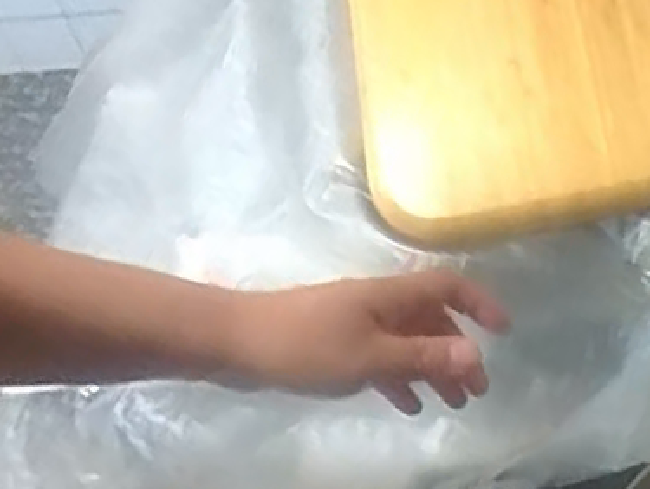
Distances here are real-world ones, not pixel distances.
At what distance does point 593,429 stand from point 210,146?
0.36 metres

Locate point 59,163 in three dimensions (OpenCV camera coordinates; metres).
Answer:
(-0.233, -0.075, 0.935)

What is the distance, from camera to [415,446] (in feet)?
2.03

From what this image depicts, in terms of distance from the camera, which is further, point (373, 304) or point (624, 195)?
point (624, 195)

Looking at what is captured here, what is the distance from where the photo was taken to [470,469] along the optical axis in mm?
605

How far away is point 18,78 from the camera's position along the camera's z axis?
7.082 ft

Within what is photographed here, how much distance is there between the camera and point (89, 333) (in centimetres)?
47.0

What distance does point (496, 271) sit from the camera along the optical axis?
0.60 metres

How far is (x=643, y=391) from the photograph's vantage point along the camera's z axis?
54.4 centimetres

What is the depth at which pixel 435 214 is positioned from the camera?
1.997ft

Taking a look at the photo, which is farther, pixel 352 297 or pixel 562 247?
pixel 562 247

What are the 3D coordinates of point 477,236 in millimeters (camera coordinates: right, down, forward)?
(92, -4, 597)

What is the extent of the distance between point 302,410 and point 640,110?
278 mm

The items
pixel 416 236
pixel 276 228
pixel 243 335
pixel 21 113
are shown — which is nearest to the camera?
pixel 243 335

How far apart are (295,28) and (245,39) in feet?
0.23

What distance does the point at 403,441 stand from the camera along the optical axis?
621 mm

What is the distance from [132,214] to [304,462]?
248mm

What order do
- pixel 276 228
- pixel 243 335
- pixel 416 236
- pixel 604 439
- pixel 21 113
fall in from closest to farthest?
pixel 243 335
pixel 604 439
pixel 416 236
pixel 276 228
pixel 21 113

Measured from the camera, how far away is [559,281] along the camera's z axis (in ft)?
1.95

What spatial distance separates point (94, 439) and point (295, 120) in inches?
9.39

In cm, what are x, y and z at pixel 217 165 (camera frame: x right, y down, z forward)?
(-7.7, -5.8, 74.3)

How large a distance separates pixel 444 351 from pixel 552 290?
14.2cm

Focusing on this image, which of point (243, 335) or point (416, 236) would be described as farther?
point (416, 236)
